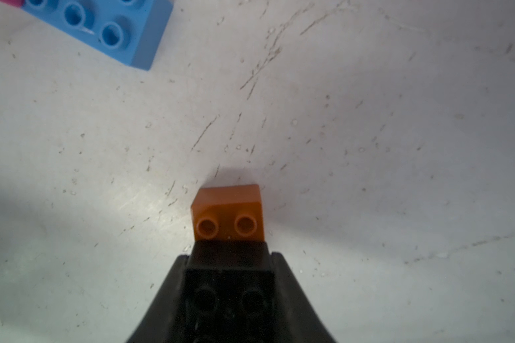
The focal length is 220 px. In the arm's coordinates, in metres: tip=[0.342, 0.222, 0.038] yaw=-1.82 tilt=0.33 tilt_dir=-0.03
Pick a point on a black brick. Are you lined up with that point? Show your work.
Black brick: pixel (228, 289)
Where the gripper would land: (229, 267)
Error right in the picture ≈ 0.001 m
Error up in the picture ≈ 0.003 m
Picture right, in the arm's axes = (cos(yaw), sin(yaw)) = (cos(-1.82), sin(-1.82)) = (-0.247, -0.969)
Picture up, in the arm's axes = (-sin(yaw), cos(yaw)) = (0.969, -0.247)
Move = error right · picture right + error up · picture up = 0.001 · (-0.247, -0.969) + 0.003 · (0.969, -0.247) = (0.003, -0.002) m
Goal = tip + move = (0.342, 0.222) + (0.003, -0.002) = (0.345, 0.220) m
Distance to move = √(0.003² + (-0.002)²) = 0.004 m
Lined up (within 0.02 m)? 0.004 < 0.02, so yes
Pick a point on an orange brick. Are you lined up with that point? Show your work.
Orange brick: pixel (228, 212)
Where the gripper would land: (229, 267)
Error right in the picture ≈ 0.000 m
Error up in the picture ≈ 0.021 m
Picture right, in the arm's axes = (cos(yaw), sin(yaw)) = (cos(-1.82), sin(-1.82)) = (-0.247, -0.969)
Picture up, in the arm's axes = (-sin(yaw), cos(yaw)) = (0.969, -0.247)
Move = error right · picture right + error up · picture up = 0.000 · (-0.247, -0.969) + 0.021 · (0.969, -0.247) = (0.020, -0.005) m
Goal = tip + move = (0.342, 0.222) + (0.020, -0.005) = (0.362, 0.217) m
Distance to move = √(0.020² + (-0.005)²) = 0.021 m
Lined up (within 0.02 m)? 0.021 ≥ 0.02, so no
